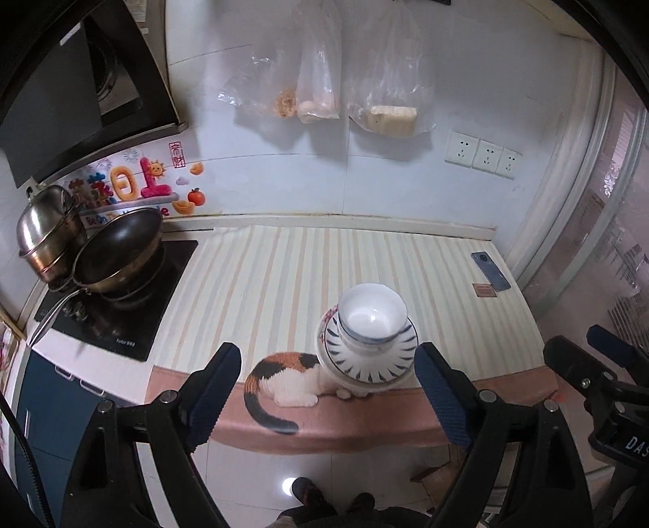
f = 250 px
Question: Distance of point 163,175 from the lens? Use millimetres. A rough figure will do.
Answer: 574

Question: What's nearer the camera in this picture, point 262,117 or point 484,249?
Answer: point 262,117

Question: Which is nearer to us in this shot, point 319,176 or point 374,407?
Answer: point 374,407

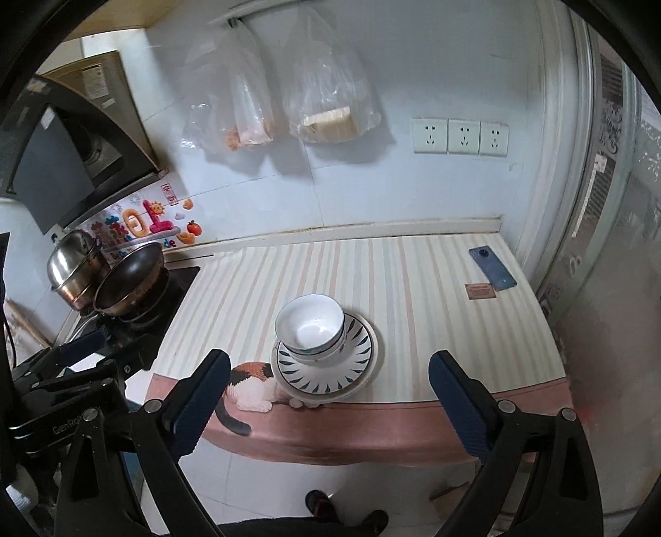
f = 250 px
Question: Distance of point 211,347 from the lens? Use millimetres. A rough figure will do.
Answer: 551

Question: What's nearer the camera in this picture, point 286,212 or point 449,331?
Answer: point 449,331

Question: Which is nearer to us in this shot, point 534,367 or point 238,129?
Answer: point 534,367

